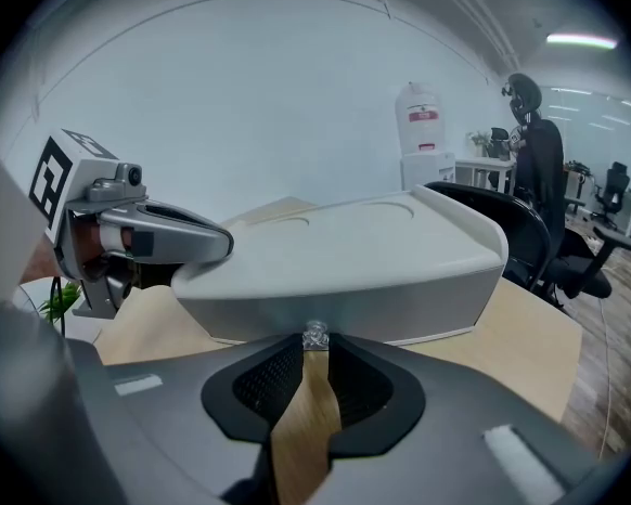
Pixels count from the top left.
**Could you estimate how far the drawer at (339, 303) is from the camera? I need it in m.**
Roughly 0.096 metres.

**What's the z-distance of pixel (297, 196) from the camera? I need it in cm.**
Roughly 87.3 centimetres.

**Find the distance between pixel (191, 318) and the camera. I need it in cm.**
Roughly 19.5 centimetres.

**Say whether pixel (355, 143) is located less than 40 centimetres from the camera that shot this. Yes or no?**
No.

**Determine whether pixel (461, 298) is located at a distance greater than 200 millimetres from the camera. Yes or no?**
No.

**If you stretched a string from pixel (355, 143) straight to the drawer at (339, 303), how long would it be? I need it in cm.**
Roughly 106.1 centimetres.

